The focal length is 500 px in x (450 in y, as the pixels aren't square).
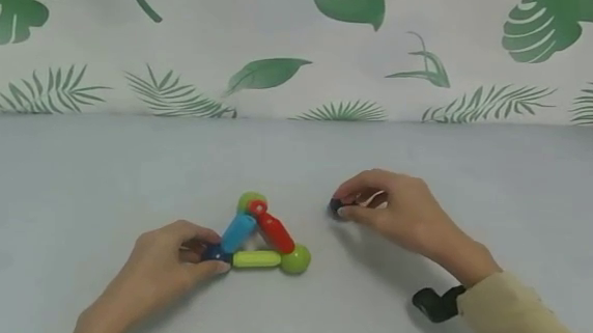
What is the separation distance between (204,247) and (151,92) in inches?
9.09

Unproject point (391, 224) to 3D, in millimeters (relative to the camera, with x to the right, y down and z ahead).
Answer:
(90, 62, 492)

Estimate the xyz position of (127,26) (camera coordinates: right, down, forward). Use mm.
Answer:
(-181, -166, 524)

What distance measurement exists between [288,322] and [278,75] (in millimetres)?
316

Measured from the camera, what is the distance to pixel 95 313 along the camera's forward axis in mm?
416

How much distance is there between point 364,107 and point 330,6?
212mm

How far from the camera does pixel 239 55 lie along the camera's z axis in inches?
22.35

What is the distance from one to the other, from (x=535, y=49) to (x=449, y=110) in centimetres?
14.7

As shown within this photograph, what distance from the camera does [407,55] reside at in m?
0.579

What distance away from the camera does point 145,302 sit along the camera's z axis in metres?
0.423

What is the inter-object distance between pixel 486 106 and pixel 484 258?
1.020 ft

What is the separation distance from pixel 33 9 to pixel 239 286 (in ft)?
1.285

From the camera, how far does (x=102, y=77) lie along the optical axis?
62.3 centimetres

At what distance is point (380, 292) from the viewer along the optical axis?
0.557 meters

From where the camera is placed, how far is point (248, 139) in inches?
26.87

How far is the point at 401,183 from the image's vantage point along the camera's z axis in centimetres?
51.5

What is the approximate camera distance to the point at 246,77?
613 millimetres

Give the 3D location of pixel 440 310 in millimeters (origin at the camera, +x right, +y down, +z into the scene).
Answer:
(139, 156, 501)
